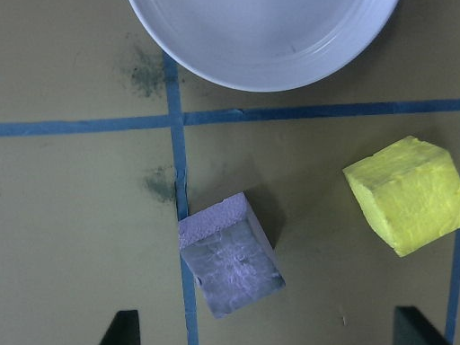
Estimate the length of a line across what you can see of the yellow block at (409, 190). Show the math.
Actual size ≈ 7.9 cm
Edges: (388, 146), (433, 240)
Size in the image = √((433 − 388)² + (240 − 146)²) = 104 px
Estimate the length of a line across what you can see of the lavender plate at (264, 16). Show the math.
Actual size ≈ 16.8 cm
Edges: (141, 22), (385, 22)
Size in the image = 385 − 141 = 244 px
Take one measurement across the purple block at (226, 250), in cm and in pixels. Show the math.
Actual size ≈ 8.2 cm
Edges: (205, 208), (252, 302)
Size in the image = √((252 − 205)² + (302 − 208)²) = 105 px
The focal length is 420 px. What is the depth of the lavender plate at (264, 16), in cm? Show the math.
Depth = focal length × actual size ÷ size in the image = 420 × 16.8 ÷ 244 = 28.9 cm
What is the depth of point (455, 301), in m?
0.38
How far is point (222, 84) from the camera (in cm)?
29.4
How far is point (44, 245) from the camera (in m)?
0.35
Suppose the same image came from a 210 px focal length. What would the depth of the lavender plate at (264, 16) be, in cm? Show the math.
Depth = focal length × actual size ÷ size in the image = 210 × 16.8 ÷ 244 = 14.5 cm
